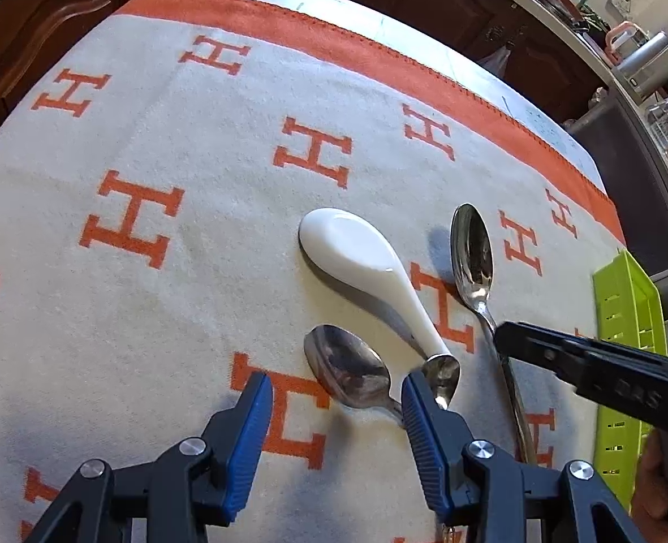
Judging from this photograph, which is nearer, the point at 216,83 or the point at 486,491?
the point at 486,491

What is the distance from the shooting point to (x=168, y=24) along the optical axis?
0.684 ft

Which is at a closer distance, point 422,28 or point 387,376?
point 387,376

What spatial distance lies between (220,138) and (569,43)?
1018mm

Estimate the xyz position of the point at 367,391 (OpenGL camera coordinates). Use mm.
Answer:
(15, -53, -149)

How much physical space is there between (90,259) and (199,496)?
0.401 ft

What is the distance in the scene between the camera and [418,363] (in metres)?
0.175

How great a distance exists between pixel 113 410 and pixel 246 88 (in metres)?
0.204

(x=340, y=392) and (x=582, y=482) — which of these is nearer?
(x=582, y=482)

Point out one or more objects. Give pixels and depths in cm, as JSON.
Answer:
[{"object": "green slotted tray", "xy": [615, 307], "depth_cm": 24.8}, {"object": "white ceramic spoon", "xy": [367, 273], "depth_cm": 16.3}, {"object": "cream cloth", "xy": [136, 278], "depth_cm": 13.8}, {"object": "large metal spoon", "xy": [473, 255], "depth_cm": 19.6}]

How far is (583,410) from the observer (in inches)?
8.47

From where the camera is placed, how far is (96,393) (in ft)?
0.372

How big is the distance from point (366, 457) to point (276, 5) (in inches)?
14.77

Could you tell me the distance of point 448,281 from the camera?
20.3 cm

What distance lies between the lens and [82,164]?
0.477 ft

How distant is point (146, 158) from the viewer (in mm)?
161

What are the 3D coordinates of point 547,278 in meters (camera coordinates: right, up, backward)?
(0.176, -0.003, -0.249)

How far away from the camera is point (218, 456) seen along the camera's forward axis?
7.3 centimetres
